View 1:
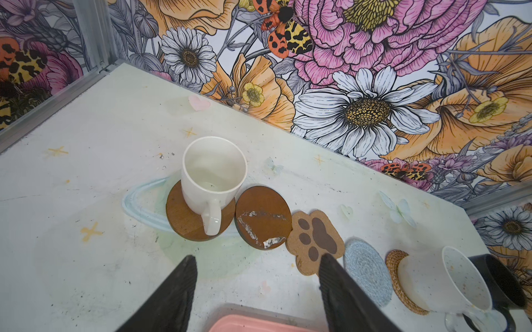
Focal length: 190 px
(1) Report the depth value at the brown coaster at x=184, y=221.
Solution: 11.1 in
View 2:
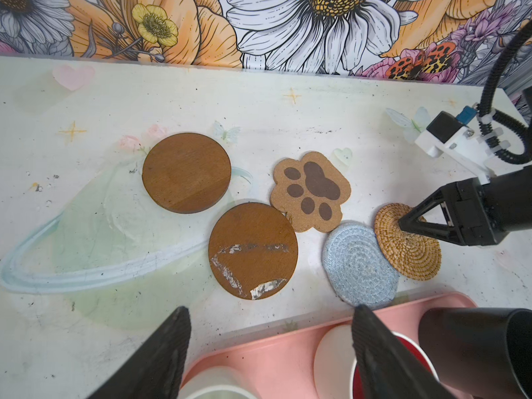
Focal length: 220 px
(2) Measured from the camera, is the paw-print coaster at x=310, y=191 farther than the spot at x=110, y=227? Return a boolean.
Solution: true
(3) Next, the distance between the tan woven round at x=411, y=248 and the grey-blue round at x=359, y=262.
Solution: 3.3 in
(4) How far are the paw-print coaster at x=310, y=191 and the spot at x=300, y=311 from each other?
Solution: 5.8 in
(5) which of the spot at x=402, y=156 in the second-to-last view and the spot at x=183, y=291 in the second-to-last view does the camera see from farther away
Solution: the spot at x=402, y=156 in the second-to-last view
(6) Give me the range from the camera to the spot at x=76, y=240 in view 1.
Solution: 9.3 in
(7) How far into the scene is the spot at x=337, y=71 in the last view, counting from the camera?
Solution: 18.2 in
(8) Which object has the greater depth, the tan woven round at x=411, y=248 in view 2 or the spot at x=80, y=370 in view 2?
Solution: the tan woven round at x=411, y=248 in view 2
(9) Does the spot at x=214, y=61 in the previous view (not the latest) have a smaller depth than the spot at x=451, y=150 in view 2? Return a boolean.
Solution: false
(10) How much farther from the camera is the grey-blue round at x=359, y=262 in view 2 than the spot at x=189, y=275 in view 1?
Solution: 8.4 in
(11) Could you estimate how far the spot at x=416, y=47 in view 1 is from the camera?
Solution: 14.3 in
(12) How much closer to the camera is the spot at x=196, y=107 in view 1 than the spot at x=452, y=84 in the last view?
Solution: 4.3 in
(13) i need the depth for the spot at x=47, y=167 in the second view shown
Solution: 10.9 in
